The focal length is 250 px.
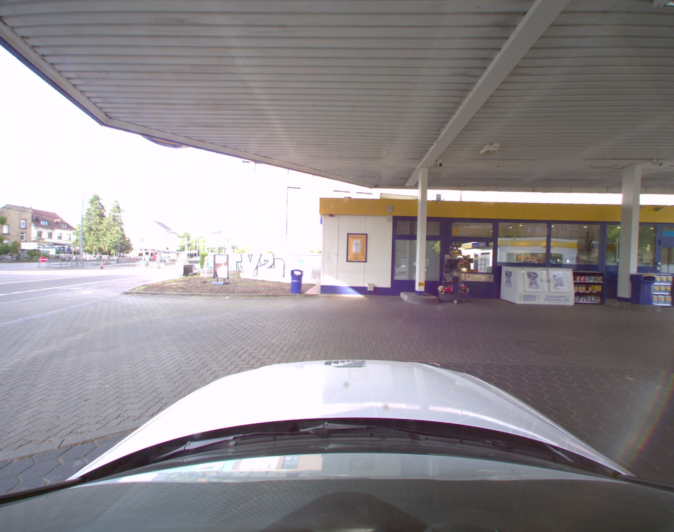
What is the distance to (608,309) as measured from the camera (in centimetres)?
773

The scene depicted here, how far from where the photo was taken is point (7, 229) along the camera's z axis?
57.4 m

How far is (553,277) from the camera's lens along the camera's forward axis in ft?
27.0

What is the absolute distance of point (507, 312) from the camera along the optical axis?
705cm

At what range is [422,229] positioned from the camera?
838cm

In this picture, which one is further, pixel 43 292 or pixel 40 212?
pixel 40 212

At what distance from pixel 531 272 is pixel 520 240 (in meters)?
7.13

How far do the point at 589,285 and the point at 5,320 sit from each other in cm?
1756

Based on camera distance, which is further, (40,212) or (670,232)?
(40,212)

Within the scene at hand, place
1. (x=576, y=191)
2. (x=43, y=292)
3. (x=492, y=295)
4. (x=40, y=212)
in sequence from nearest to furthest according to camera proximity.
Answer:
(x=492, y=295) < (x=576, y=191) < (x=43, y=292) < (x=40, y=212)

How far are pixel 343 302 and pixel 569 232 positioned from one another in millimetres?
11528

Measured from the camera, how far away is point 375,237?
9.33 m

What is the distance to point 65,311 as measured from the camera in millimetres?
7821

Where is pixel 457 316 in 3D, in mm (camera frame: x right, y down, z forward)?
(2989, 1314, 6521)

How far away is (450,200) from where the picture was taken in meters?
9.12

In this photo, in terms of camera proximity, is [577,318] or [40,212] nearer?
[577,318]

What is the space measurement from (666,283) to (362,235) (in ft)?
33.9

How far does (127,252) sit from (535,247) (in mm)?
85305

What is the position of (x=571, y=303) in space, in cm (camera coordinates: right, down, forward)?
(748, 125, 822)

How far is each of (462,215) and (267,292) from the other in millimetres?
7967

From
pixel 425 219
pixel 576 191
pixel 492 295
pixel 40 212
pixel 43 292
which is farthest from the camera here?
pixel 40 212

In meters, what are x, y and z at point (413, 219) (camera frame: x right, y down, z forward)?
(2.64, -1.63, 9.29)

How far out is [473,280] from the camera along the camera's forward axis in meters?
9.23
